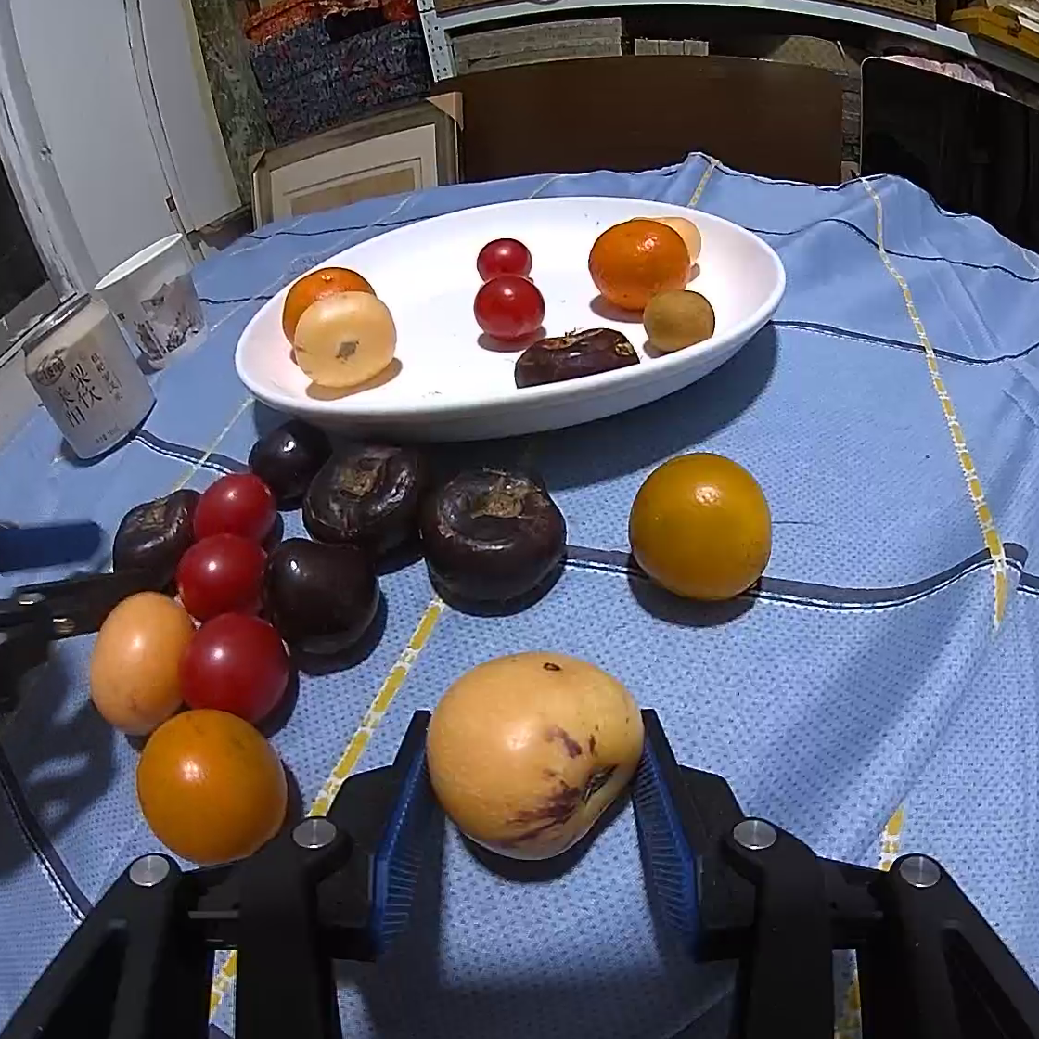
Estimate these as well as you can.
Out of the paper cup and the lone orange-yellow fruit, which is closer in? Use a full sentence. In the depth comparison of the paper cup and the lone orange-yellow fruit, the closer one is the lone orange-yellow fruit.
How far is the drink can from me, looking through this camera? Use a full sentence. In camera coordinates, the drink can has a depth of 23.4cm.
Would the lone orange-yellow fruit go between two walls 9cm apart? yes
